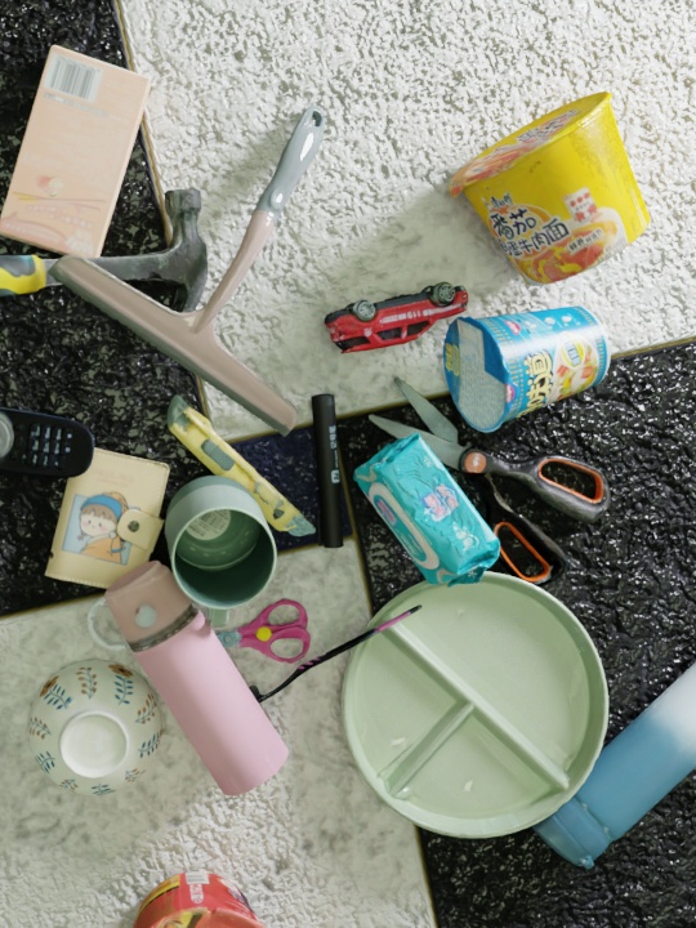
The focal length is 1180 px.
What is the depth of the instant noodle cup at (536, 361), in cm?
98.1
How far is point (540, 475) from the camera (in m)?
1.010
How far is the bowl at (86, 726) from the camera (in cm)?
98.3
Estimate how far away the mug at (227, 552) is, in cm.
95.6
